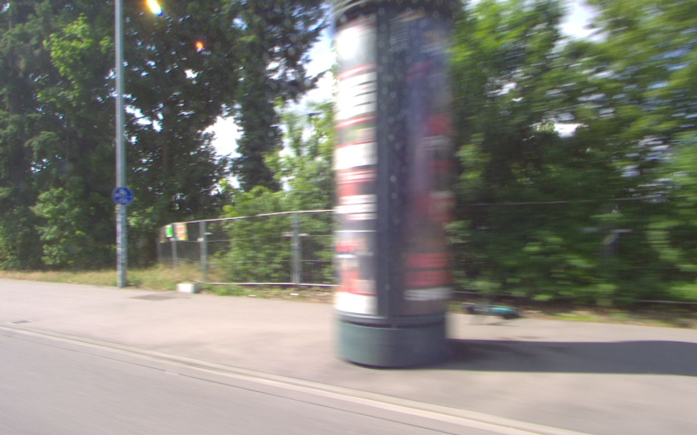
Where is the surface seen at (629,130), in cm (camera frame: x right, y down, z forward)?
(522, -155, 866)

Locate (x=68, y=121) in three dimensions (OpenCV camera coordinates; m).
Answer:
(-12.82, -4.20, 21.80)

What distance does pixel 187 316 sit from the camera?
30.8ft

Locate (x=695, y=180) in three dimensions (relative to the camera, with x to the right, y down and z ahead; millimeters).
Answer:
(5558, -574, 7434)

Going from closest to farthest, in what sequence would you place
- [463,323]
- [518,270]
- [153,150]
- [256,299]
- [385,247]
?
[385,247], [463,323], [518,270], [256,299], [153,150]

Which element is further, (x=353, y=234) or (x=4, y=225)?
(x=4, y=225)

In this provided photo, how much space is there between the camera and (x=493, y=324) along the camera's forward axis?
7.90 m

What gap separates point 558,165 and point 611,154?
44.3 inches

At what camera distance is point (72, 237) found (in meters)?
20.2

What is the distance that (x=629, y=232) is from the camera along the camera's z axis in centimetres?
1011

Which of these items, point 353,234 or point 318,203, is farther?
point 318,203

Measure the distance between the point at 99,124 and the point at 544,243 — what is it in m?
19.8

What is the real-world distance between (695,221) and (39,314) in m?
12.7

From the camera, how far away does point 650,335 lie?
6843 mm

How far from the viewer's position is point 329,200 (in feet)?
43.8

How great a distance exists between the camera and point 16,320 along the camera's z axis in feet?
30.8

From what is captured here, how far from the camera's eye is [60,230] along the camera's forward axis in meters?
19.9

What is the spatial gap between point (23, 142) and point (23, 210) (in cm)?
357

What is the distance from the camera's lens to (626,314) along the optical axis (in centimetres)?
802

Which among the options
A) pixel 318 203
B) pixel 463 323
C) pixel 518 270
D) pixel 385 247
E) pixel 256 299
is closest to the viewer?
pixel 385 247

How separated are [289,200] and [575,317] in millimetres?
8165

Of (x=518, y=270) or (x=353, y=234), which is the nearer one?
(x=353, y=234)

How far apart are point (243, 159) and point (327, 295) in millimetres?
8089
